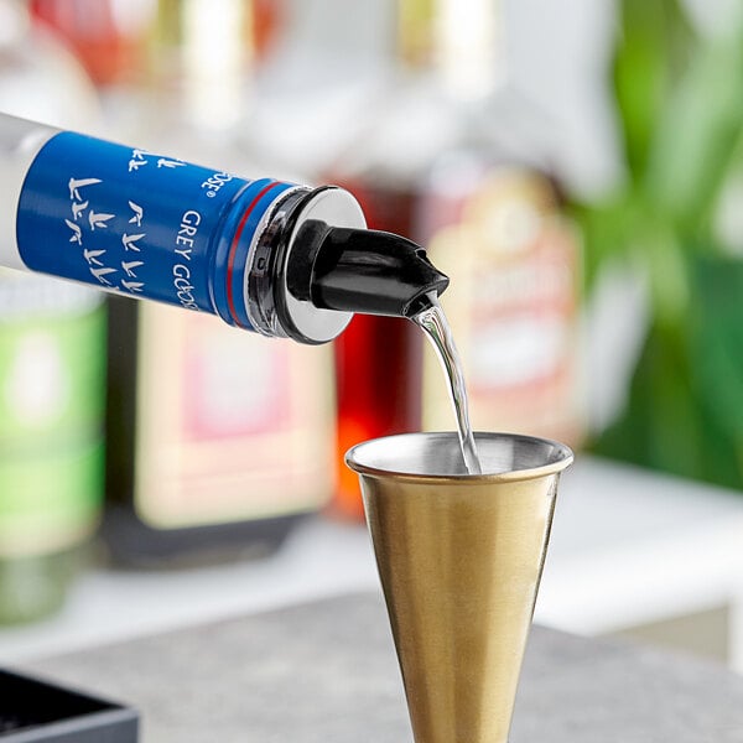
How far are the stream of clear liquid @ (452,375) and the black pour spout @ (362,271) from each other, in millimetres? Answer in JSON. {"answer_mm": 32}
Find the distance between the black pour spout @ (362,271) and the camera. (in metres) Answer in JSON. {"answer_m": 0.459}
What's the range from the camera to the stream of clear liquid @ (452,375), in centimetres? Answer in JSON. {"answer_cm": 47.9}
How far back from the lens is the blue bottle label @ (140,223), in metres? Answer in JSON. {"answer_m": 0.474}
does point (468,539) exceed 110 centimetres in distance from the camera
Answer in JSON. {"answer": false}
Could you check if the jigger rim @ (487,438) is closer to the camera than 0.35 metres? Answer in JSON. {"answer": false}
